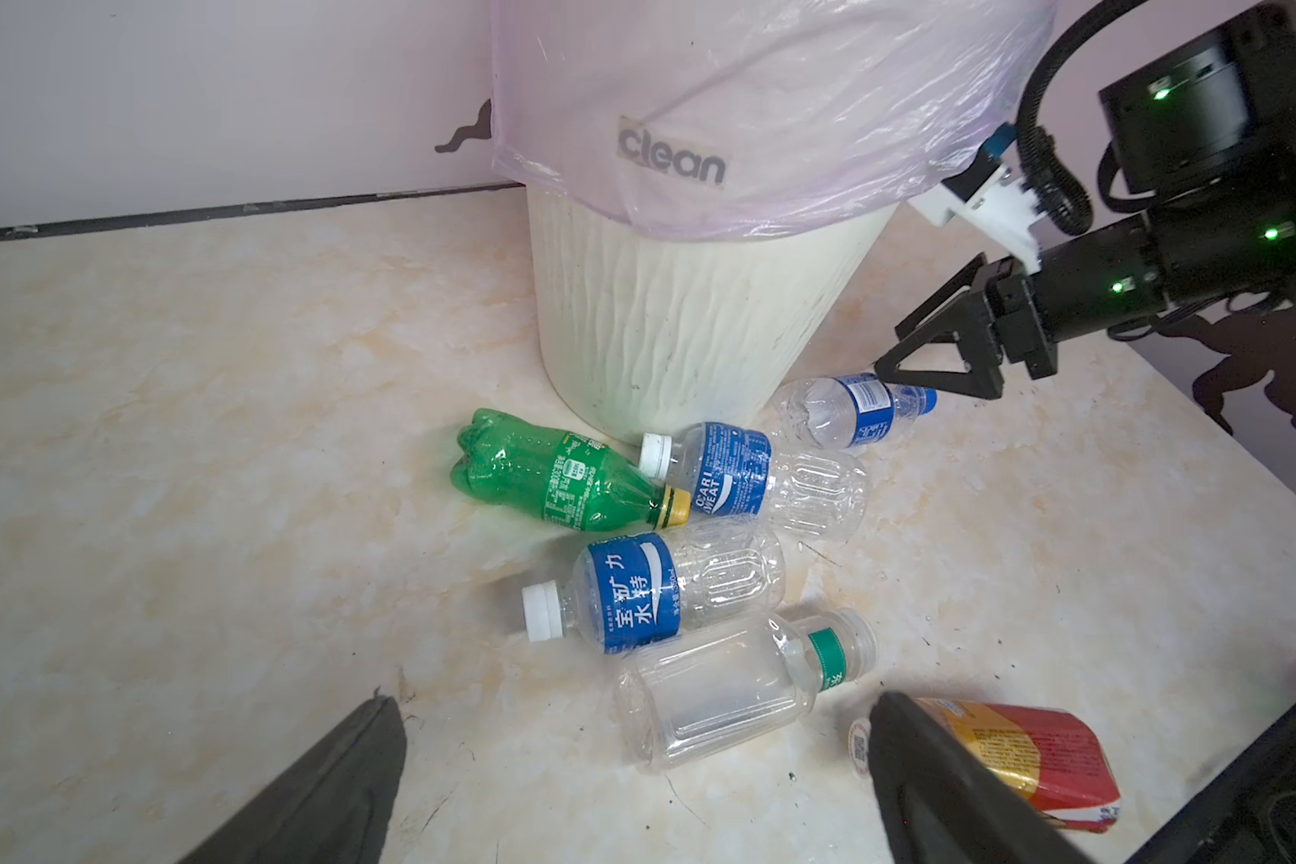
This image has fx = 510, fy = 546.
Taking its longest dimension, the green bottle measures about 15.6cm.
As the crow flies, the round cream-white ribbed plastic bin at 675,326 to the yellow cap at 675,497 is 10.9cm.
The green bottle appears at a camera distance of 32.8cm.
